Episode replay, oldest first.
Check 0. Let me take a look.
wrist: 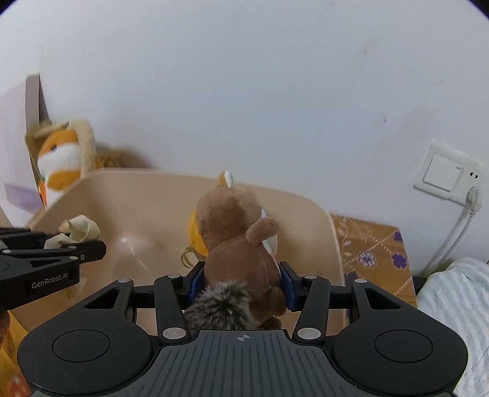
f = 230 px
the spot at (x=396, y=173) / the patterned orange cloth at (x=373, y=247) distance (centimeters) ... 12.4
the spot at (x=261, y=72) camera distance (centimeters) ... 25.6
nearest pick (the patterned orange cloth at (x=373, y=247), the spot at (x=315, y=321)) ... spot at (x=315, y=321)
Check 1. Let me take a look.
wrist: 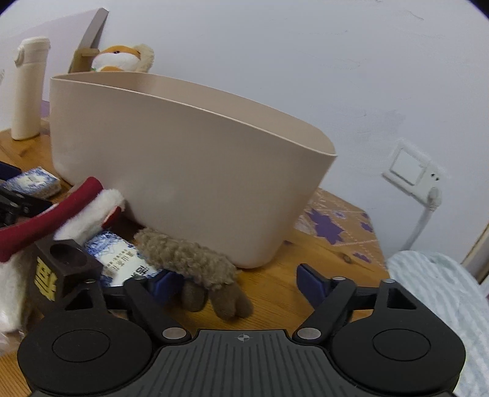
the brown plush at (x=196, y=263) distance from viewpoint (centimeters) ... 13.0
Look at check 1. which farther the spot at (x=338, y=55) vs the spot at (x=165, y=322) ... spot at (x=338, y=55)
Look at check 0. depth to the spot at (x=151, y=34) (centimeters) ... 23.7
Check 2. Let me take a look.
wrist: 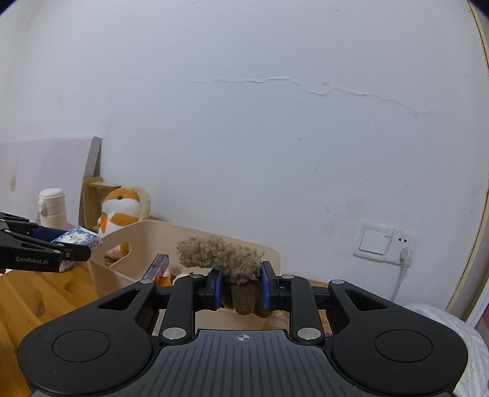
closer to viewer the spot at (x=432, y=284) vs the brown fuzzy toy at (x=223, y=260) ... brown fuzzy toy at (x=223, y=260)
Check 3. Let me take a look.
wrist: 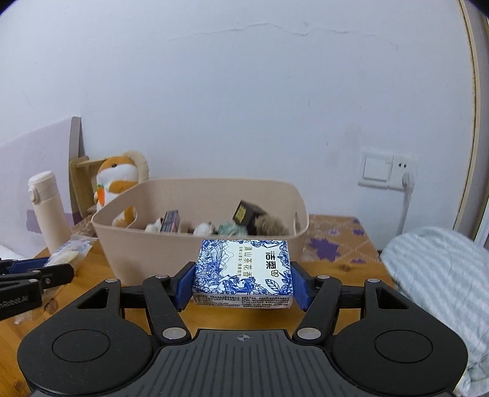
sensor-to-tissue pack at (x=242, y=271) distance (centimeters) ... 12.9
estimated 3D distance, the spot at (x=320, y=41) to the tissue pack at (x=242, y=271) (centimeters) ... 51.9
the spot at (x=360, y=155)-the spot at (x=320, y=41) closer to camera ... spot at (x=320, y=41)
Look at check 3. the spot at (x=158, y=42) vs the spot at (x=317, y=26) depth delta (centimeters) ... 6.0
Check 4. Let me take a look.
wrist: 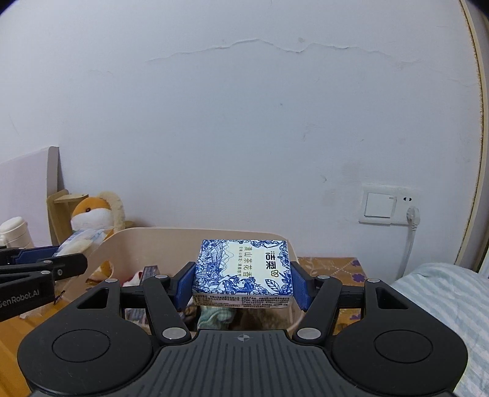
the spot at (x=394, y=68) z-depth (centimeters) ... 32.8
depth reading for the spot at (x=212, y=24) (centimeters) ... 34.4
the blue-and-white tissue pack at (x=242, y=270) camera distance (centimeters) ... 13.0
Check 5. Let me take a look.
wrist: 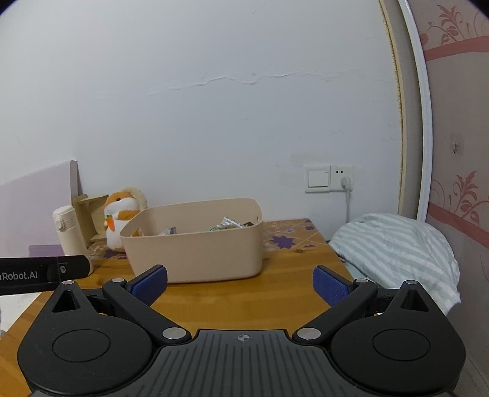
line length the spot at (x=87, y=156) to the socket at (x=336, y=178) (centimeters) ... 86.6
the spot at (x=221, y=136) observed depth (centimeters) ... 65.5
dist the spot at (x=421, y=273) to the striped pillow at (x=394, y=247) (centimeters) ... 10.4
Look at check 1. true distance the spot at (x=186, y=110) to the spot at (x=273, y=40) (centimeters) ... 36.3
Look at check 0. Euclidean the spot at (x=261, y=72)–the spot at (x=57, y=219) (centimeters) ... 31.4
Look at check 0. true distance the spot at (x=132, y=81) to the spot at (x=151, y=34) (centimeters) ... 8.8
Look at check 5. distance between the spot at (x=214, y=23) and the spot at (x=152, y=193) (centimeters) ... 59.9
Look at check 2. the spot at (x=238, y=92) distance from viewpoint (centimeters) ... 48.3
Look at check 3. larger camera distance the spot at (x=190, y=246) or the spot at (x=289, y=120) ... spot at (x=289, y=120)
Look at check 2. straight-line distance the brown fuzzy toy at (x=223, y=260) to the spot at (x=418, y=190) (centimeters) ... 52.8
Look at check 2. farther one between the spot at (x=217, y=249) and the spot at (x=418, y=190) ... spot at (x=418, y=190)
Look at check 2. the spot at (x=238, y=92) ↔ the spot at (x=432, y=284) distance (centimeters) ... 72.6
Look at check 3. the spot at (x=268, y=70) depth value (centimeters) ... 43.1
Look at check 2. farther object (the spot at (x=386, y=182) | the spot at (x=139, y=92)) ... spot at (x=139, y=92)
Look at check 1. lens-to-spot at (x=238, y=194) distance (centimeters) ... 14.5
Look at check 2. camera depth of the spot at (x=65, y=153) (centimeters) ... 61.4
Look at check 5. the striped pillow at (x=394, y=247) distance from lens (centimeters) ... 44.4
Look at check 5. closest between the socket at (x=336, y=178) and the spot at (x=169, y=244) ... spot at (x=169, y=244)
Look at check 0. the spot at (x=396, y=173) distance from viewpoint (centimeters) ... 29.4
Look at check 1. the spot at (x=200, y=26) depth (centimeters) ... 35.3
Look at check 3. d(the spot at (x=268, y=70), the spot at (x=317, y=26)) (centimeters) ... 16.9
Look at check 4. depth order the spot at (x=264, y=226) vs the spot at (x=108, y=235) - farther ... spot at (x=264, y=226)
